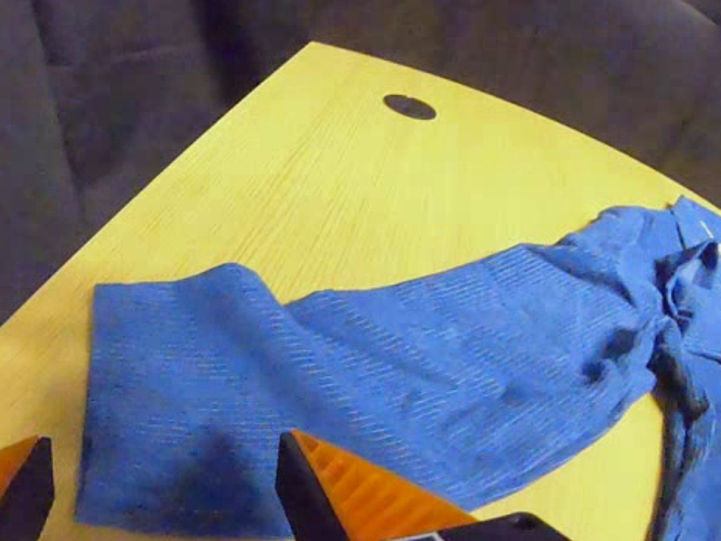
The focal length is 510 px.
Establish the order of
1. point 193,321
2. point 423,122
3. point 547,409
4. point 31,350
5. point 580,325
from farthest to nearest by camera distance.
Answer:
point 423,122, point 580,325, point 547,409, point 193,321, point 31,350

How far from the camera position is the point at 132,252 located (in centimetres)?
24.0

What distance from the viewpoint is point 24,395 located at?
156 millimetres

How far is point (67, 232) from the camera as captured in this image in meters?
0.730

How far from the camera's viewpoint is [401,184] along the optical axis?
0.383 metres

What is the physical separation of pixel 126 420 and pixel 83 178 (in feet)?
2.274

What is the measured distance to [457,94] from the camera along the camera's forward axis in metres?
0.600

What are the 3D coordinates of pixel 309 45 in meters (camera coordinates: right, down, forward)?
(-0.045, -0.346, 0.623)

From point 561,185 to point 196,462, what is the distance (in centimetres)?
44.7

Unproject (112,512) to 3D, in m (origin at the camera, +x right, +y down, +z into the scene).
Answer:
(-0.077, 0.097, 0.138)

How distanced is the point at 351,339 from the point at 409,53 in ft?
1.740

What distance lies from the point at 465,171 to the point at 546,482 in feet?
0.991

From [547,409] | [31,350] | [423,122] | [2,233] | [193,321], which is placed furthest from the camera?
[2,233]

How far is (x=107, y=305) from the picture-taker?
0.664 ft

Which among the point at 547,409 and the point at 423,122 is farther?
the point at 423,122

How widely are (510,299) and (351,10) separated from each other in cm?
49.4

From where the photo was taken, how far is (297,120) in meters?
0.430

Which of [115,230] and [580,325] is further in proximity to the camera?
[580,325]

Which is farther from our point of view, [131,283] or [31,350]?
[131,283]

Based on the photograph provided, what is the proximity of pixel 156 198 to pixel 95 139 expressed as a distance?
0.516 meters

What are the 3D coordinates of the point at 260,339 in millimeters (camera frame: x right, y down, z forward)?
(-43, 34, 213)

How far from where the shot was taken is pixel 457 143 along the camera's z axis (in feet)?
1.564

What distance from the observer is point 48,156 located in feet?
2.030
